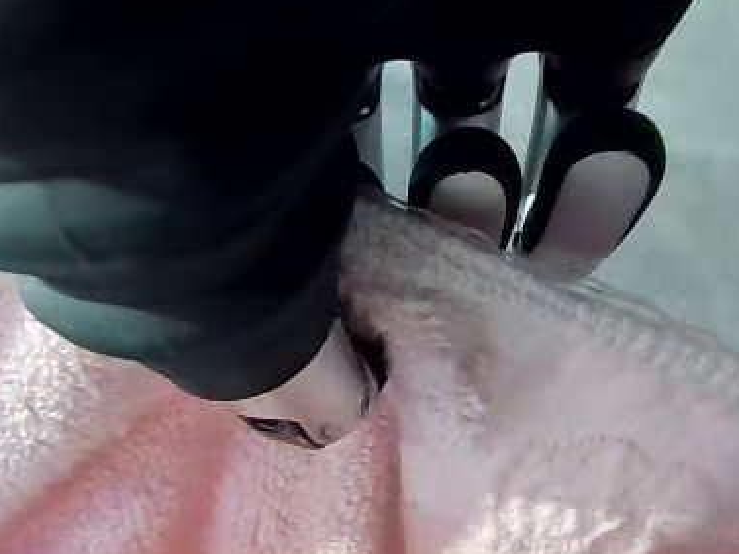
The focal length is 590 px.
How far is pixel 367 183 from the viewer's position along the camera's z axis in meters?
0.114

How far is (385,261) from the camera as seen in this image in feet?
0.366

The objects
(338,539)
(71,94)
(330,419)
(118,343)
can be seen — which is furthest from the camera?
(338,539)

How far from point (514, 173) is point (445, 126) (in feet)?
0.051

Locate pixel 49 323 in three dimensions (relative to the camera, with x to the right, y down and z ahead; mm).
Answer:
(-39, 6, 72)

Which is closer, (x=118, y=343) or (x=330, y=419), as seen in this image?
(x=118, y=343)

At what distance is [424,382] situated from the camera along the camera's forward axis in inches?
4.38

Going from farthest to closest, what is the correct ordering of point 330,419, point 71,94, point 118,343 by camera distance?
1. point 330,419
2. point 118,343
3. point 71,94

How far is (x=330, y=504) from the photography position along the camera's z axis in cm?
11.6

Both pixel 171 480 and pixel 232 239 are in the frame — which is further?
pixel 171 480

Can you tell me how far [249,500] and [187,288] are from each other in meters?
0.072

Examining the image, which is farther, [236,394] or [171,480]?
[171,480]

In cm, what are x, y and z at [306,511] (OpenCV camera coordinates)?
(-1.3, 4.8, 11.7)

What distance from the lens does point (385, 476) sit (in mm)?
116

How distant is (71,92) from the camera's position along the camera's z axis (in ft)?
0.153

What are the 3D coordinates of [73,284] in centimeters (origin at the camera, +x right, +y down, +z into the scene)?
(-3.1, 0.1, 6.1)

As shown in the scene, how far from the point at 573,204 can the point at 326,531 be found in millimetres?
80

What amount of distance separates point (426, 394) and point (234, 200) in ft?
0.219

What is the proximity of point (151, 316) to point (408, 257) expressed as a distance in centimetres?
5.6

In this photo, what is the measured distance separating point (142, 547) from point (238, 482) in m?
0.024

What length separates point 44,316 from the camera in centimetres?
7.1

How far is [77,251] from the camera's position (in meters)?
0.056

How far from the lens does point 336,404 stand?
9.5 cm
